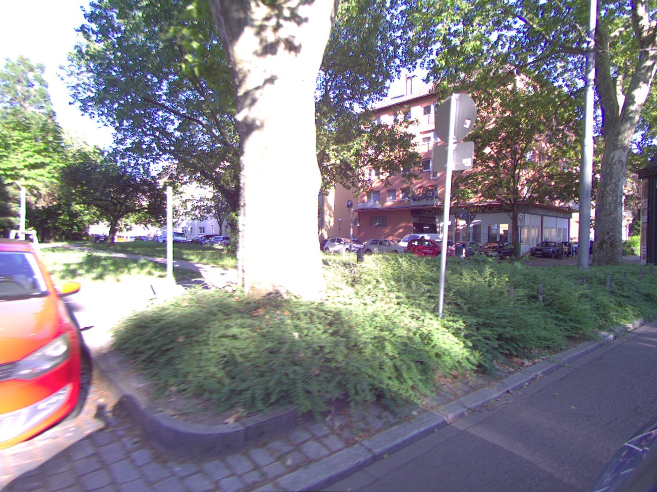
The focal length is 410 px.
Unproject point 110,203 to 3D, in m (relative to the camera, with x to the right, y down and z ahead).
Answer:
(-21.98, -4.08, 40.07)

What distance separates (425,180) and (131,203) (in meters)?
28.6

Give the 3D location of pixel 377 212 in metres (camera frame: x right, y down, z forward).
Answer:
(5.67, -3.79, 47.76)

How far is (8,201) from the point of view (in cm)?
3396

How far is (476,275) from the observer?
697 centimetres

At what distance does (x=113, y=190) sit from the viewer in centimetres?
3322

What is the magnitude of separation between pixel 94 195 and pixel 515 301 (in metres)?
34.2

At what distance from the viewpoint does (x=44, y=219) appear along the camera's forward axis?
4841 cm

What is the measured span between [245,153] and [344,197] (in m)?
51.9

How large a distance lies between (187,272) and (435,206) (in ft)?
109

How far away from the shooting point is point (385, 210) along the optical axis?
46979 millimetres

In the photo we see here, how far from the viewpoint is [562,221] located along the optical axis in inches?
1705

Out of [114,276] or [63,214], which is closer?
[114,276]

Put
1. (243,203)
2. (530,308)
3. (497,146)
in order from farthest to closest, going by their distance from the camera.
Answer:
(497,146) > (530,308) > (243,203)

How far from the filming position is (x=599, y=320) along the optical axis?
300 inches

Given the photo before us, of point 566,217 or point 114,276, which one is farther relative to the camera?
point 566,217

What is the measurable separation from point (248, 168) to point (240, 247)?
3.24 feet

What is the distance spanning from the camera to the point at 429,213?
45506 millimetres

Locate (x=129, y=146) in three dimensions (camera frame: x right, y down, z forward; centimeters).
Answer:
(-1298, -622, 2596)

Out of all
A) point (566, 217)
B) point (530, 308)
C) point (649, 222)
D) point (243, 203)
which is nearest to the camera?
point (243, 203)

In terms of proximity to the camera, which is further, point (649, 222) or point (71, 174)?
point (71, 174)

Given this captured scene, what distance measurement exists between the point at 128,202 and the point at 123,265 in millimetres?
23047

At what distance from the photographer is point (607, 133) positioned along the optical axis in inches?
653
